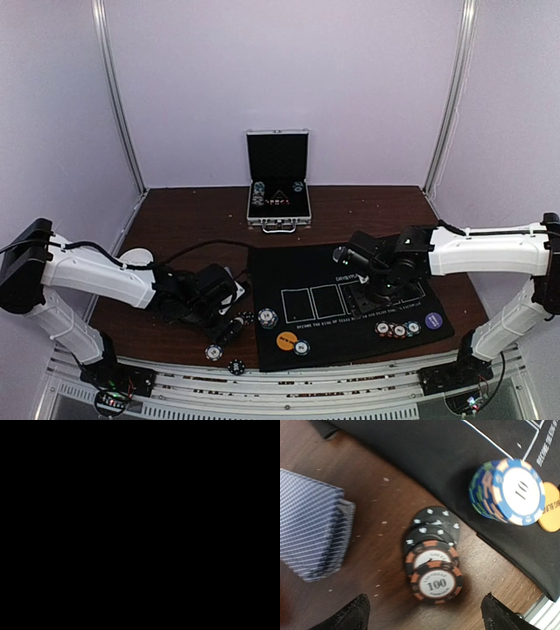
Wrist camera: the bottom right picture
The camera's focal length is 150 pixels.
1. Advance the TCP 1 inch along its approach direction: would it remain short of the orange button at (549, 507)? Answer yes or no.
yes
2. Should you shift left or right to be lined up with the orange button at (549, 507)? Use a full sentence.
To line up with the orange button at (549, 507), the gripper must shift right.
